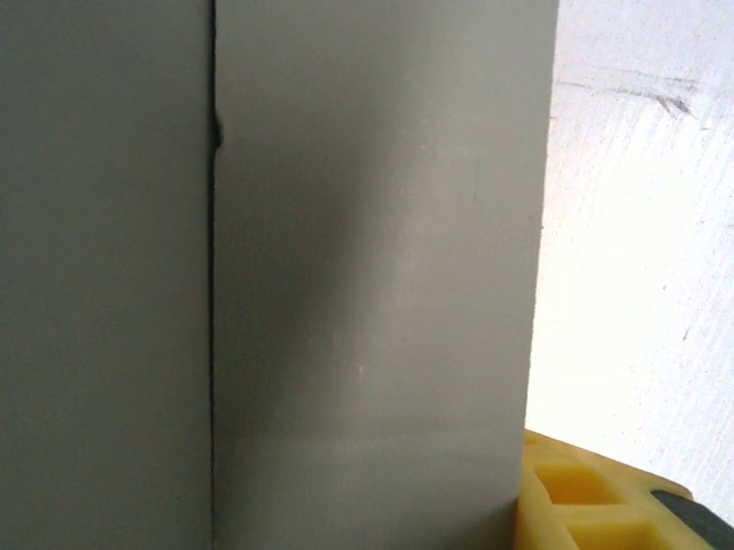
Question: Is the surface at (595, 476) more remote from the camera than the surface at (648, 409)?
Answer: no

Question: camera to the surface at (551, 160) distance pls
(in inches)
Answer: 5.9

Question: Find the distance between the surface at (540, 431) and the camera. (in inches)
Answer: 6.3

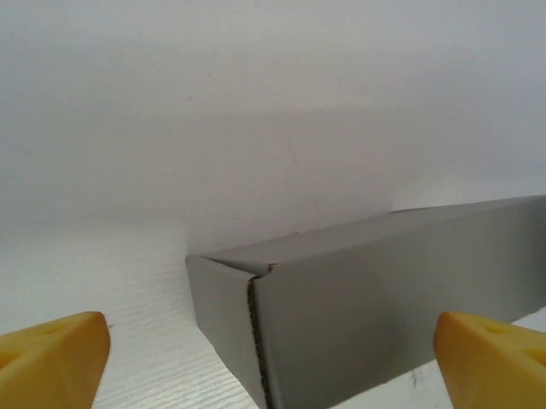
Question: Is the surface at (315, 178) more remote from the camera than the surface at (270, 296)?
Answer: yes

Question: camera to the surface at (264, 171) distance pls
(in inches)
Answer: 8.0

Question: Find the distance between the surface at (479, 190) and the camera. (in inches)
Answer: 10.9

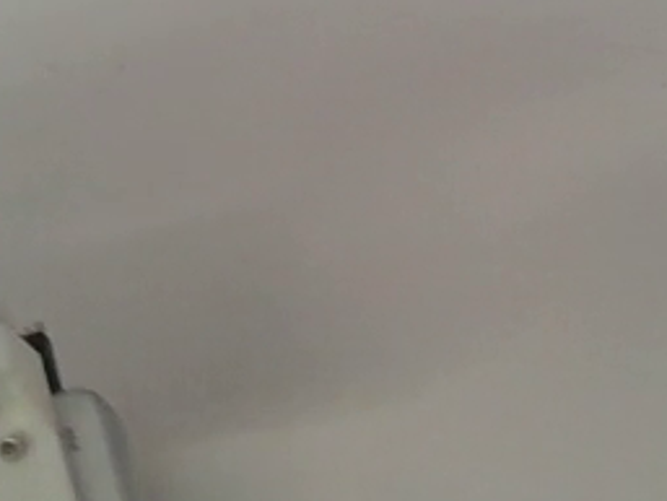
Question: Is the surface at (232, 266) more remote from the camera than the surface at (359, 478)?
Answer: yes

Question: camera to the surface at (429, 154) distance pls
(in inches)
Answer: 13.5

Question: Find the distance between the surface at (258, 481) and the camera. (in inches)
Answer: 12.7

